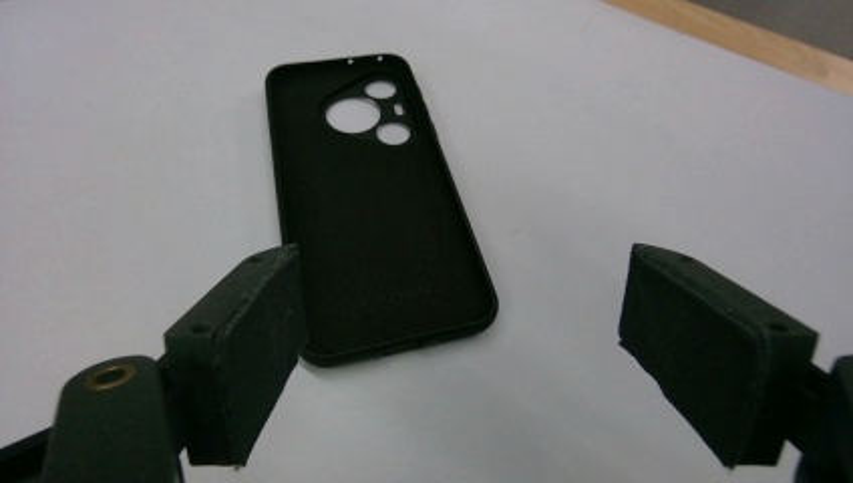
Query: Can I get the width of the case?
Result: Approx. 8.0cm.
